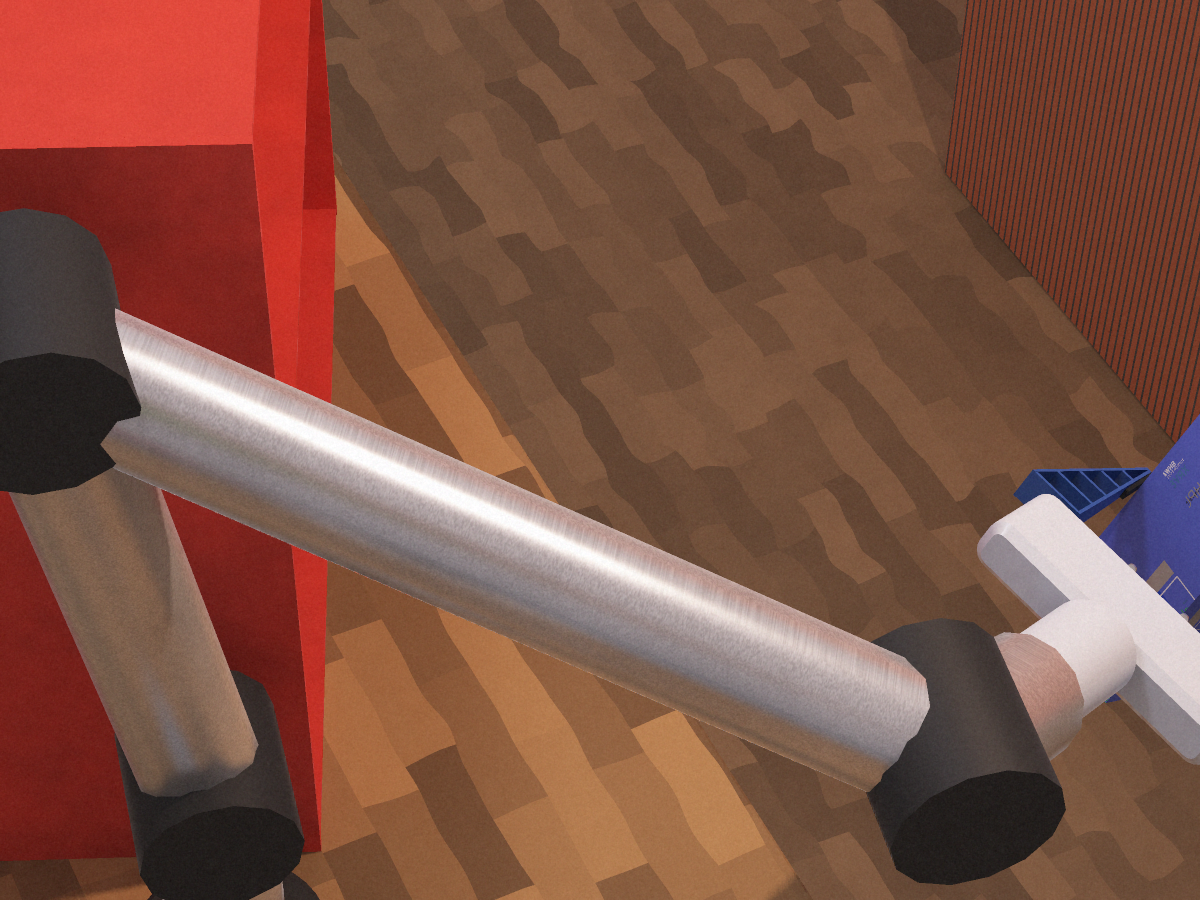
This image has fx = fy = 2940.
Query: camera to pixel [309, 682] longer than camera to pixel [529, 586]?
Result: Yes.
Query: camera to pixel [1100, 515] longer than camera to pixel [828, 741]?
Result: Yes.
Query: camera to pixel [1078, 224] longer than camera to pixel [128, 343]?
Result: Yes.
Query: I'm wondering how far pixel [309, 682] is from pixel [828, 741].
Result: 49 cm.
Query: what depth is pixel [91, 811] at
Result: 154 cm.
